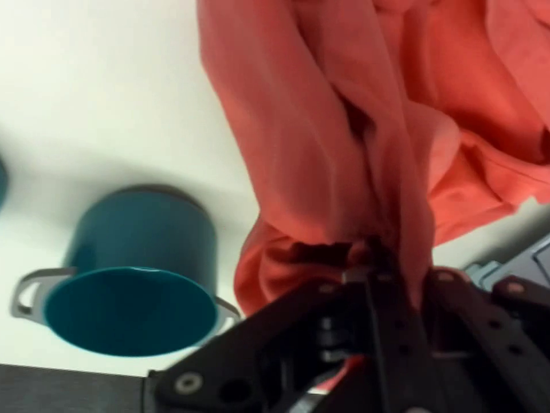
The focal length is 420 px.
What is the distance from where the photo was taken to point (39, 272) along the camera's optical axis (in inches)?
10.43

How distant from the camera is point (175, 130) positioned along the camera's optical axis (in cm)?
28.8

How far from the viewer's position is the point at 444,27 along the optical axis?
24.3 centimetres

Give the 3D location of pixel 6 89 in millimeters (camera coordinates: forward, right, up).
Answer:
(262, -157, 69)

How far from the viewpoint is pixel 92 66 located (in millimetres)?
255

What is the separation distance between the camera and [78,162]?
0.30m

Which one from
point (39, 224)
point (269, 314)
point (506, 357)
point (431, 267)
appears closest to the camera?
point (506, 357)

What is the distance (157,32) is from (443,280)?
0.676 feet

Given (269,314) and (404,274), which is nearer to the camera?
(269,314)

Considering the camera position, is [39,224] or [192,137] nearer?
[192,137]

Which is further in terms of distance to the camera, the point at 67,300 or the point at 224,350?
the point at 67,300

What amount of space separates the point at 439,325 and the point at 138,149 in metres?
0.24

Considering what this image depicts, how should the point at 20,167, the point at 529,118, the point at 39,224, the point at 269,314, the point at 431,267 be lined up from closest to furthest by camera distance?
1. the point at 269,314
2. the point at 431,267
3. the point at 529,118
4. the point at 20,167
5. the point at 39,224

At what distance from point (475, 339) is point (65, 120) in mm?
271

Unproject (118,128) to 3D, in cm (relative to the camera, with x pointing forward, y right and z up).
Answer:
(28.4, -10.1, 5.1)

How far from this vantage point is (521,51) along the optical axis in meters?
0.24

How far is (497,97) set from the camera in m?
0.26

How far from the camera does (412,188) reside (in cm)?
13.3

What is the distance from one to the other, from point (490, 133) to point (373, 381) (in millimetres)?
235

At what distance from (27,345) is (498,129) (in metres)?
0.49

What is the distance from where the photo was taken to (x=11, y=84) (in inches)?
10.25

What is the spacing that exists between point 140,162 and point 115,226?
1.88 inches

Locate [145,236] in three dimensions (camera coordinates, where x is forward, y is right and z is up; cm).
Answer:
(28.7, -8.5, -2.0)
